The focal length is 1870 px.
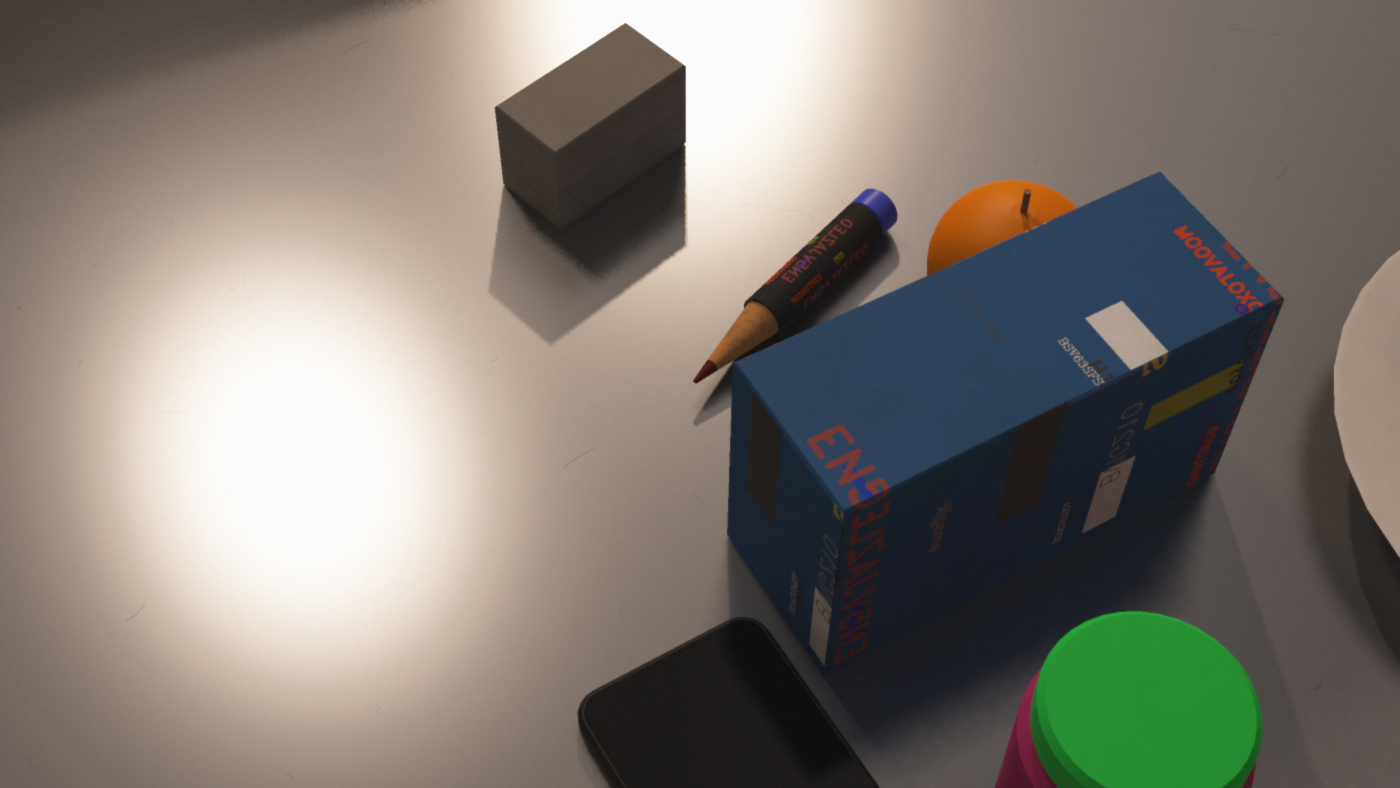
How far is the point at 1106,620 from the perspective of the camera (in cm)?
49.3

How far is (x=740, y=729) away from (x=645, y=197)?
0.23 m

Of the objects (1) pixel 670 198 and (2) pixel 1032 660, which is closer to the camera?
(2) pixel 1032 660

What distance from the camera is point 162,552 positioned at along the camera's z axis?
0.63 meters

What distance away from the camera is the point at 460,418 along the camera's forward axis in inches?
26.00

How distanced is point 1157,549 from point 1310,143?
0.686 feet

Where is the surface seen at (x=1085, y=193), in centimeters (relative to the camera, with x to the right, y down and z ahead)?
(14.9, -7.8, 72.6)

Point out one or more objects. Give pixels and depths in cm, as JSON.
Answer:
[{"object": "box", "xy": [990, 415], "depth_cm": 54.4}]

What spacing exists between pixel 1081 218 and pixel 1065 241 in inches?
0.45

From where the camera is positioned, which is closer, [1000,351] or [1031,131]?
[1000,351]

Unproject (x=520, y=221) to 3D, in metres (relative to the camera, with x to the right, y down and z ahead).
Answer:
(-0.069, -0.066, 0.716)

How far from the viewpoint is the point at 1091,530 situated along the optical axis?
2.057ft

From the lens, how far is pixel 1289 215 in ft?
2.36

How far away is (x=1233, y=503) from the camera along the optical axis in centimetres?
64.1

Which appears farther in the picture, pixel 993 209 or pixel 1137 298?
pixel 993 209

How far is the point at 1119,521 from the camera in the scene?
63.4 centimetres

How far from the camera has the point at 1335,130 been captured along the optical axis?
748 millimetres

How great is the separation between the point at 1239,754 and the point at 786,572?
0.17m
